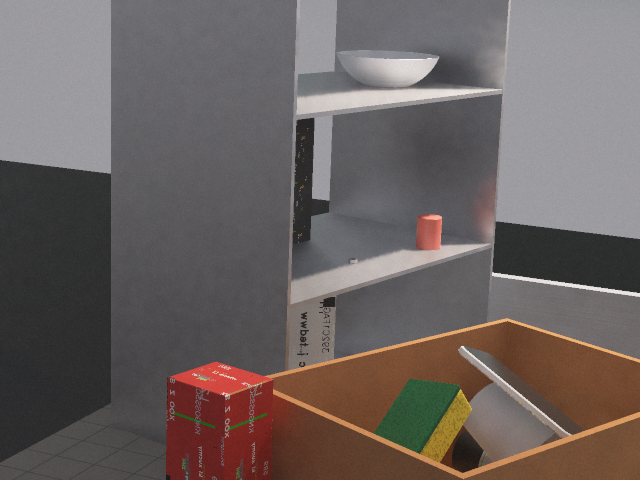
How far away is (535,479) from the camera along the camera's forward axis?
3.724 ft

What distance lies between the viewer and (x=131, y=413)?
1.59 metres

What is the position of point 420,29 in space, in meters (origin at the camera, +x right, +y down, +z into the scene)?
(0.138, -0.289, 1.753)

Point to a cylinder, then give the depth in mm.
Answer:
(428, 232), 1679 mm

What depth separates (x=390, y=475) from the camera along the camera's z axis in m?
1.14

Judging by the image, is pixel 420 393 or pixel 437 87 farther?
pixel 437 87

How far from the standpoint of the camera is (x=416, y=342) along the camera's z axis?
56.51 inches

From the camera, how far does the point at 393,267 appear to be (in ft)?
5.20

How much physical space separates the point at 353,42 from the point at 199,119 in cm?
45.4

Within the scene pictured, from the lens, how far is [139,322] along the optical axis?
1553 millimetres

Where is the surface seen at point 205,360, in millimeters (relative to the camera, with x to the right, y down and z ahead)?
(-134, 141, 1492)

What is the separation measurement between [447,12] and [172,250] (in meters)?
0.52

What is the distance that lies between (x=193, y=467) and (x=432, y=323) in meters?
0.68

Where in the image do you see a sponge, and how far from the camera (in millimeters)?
(425, 417), 1179 millimeters

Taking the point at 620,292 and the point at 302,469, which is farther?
the point at 620,292

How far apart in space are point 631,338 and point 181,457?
2.657 ft

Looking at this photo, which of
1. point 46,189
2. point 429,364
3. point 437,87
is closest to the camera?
point 429,364

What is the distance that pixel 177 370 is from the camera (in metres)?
1.52

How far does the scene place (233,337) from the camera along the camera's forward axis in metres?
1.46
